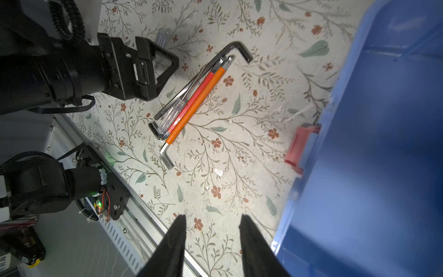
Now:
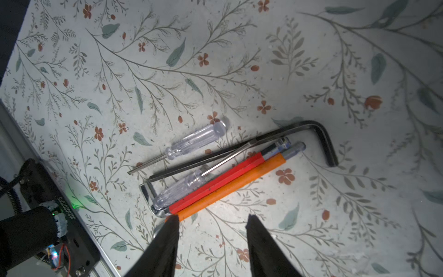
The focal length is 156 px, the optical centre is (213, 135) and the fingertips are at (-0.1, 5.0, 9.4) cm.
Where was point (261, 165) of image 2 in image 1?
[212, 78]
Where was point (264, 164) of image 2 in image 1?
[214, 77]
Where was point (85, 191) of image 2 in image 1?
[117, 149]
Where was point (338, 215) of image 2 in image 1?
[261, 89]
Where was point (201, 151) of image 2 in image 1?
[181, 88]
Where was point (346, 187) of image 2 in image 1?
[261, 71]
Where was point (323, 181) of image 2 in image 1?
[248, 74]
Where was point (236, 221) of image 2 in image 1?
[208, 122]
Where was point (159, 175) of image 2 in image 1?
[159, 111]
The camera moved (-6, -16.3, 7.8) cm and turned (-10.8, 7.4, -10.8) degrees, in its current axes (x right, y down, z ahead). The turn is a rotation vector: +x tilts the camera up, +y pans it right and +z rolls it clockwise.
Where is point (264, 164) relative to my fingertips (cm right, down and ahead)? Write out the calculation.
Same point in image 1: (214, 77)
Lens distortion: small
Without the rotation = (214, 77) rotated by (10.8, -7.4, 10.8) degrees = (208, 40)
Shift in y = 40 - 164 = -124 px
Pixels from centre = 40 - 135 = -95 px
Depth = (focal length · move down - pixels from centre · move ahead) / shift = (156 · (-16.3) - (-95) · 7.8) / (-124) = (-2542.8 - (-741)) / (-124) = -1801.8 / (-124) = 14.5 cm
Right of the camera = (x - centre x) · depth / focal length = (264 - 213) · 14.5 / 156 = 4.7 cm
Down from the camera = (y - centre y) · depth / focal length = (164 - 135) · 14.5 / 156 = 2.7 cm
From the fingertips = (right, down, depth) - fingertips = (4.7, 2.7, 14.5) - (-0.1, 5.0, 9.4) = (4.8, -2.3, 5.1) cm
If I closed now, would that point be between the fingertips? no
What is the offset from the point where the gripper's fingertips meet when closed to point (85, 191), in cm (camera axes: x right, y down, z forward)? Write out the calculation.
Same point in image 1: (117, 149)
Lens distortion: small
Without the rotation = (117, 149) rotated by (10.8, -7.4, 10.8) degrees = (87, 97)
Shift in y = 97 - 191 = -94 px
Pixels from centre = 97 - 135 = -38 px
Depth = (focal length · move down - pixels from centre · move ahead) / shift = (156 · (-16.3) - (-38) · 7.8) / (-94) = (-2542.8 - (-296.4)) / (-94) = -2246.4 / (-94) = 23.9 cm
Right of the camera ≈ -19.8 cm
Down from the camera ≈ 8.2 cm
From the fingertips = (right, down, depth) - fingertips = (-19.8, 8.2, 23.9) - (-0.1, 5.0, 9.4) = (-19.7, 3.2, 14.5) cm
If I closed now, would that point be between the fingertips? no
